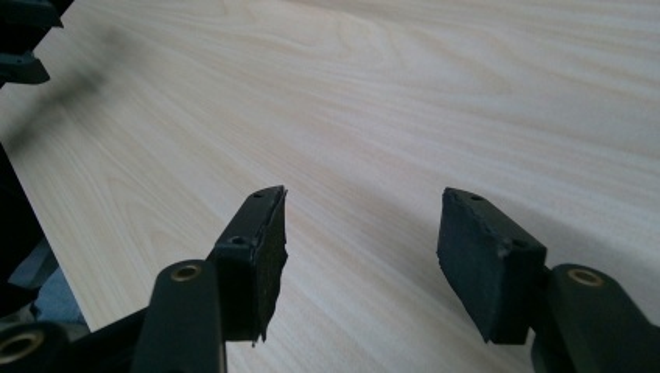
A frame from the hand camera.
Camera-to-point at (231, 80) range? Tell me briefly.
Answer: I'd estimate 24.8 cm.
Could you figure out which of the point at (614, 157) and the point at (235, 120) is farther away? Tell me briefly.
Answer: The point at (235, 120) is more distant.
Looking at this photo, what's the depth of the point at (360, 177)? Tell me briefly.
Answer: Maybe 17.0 cm.
Guess how far the point at (181, 20) is from the lens. Tell me briefly.
Answer: I'd say 31.6 cm.
